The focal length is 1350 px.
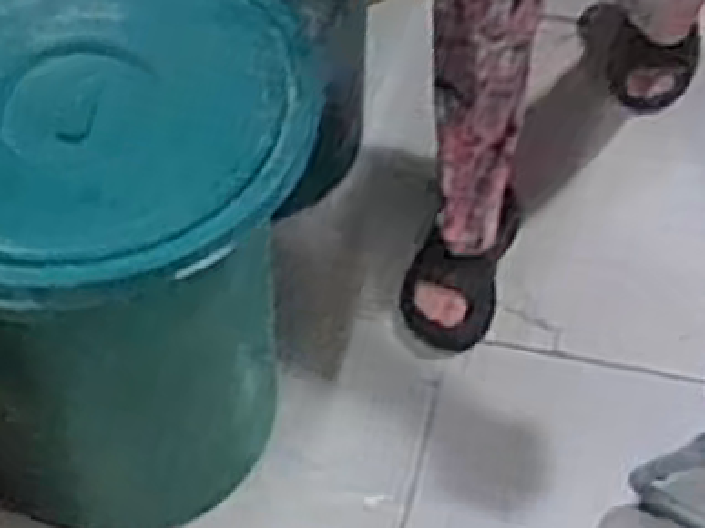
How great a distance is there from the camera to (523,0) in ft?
4.508

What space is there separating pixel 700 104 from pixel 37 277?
40.77 inches

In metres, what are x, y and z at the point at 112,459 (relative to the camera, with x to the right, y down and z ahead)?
(-0.269, 0.219, 1.492)

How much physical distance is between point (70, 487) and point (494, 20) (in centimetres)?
67.5

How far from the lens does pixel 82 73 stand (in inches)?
49.33

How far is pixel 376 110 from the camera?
5.876 ft

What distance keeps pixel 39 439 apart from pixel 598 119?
0.848 meters

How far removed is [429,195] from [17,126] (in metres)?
0.643

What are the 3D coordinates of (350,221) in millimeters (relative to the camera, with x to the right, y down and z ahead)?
(-3, -54, 1716)

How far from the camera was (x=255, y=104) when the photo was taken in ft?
4.107

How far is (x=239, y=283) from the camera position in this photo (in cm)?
156.3

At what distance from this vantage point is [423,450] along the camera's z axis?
1.568 metres

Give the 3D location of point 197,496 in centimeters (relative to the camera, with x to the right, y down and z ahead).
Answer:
(-17.6, 26.5, 152.3)

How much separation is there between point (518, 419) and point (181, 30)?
61.5 centimetres

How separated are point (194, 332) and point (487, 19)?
1.560ft

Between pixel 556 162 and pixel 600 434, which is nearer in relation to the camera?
pixel 600 434

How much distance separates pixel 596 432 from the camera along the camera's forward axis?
1.578 meters

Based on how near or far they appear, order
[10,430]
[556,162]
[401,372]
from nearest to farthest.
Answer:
1. [10,430]
2. [401,372]
3. [556,162]

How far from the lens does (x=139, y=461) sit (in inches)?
59.19

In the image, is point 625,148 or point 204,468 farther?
point 625,148

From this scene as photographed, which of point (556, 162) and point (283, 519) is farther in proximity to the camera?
point (556, 162)

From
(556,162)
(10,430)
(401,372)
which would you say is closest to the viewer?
(10,430)

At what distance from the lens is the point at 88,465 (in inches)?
58.25
